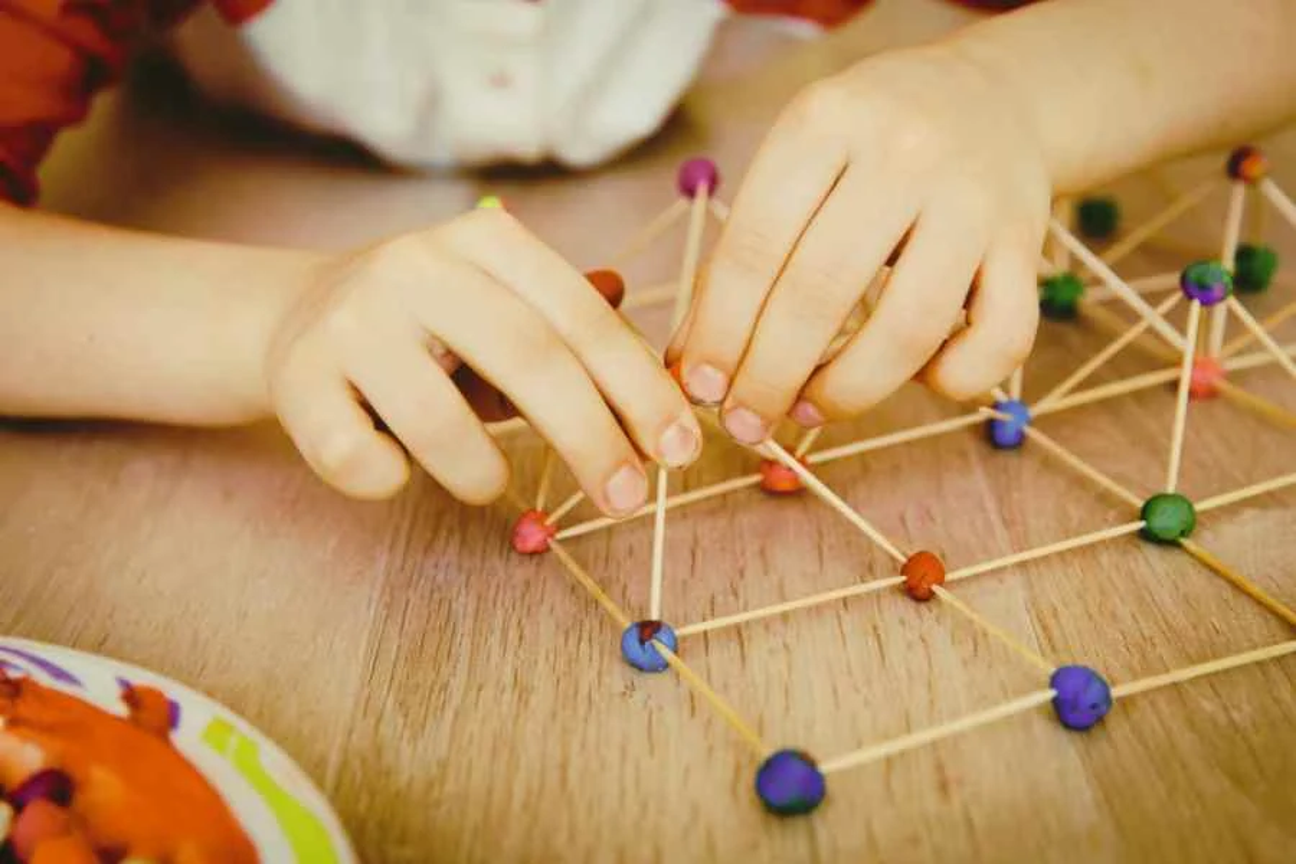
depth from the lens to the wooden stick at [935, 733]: 33 cm
